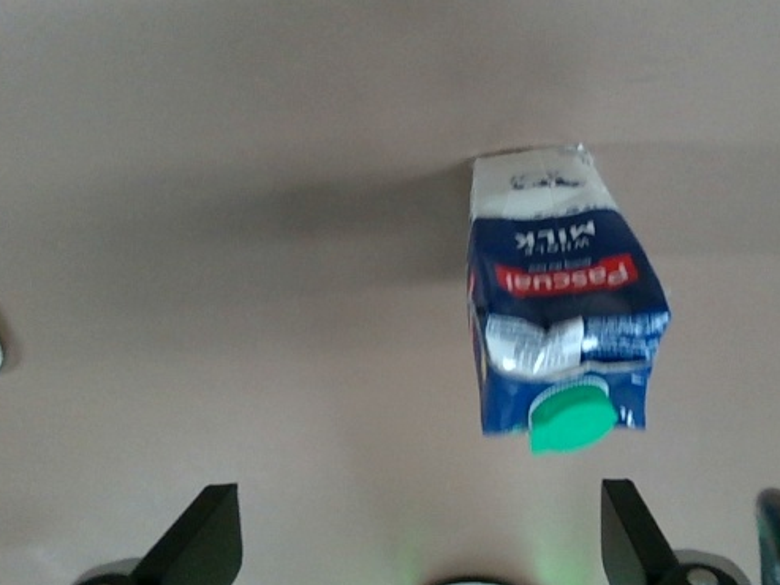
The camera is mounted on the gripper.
how much further forward from the gripper tips to the milk
Report lengths in cm. Round it. Leave out the unit. 6
Please say whether the milk lies to the right of the robot's hand. Write 1 for yes and 0 for no. 1
Is it an upward or downward move in the gripper's image to point at the milk? up
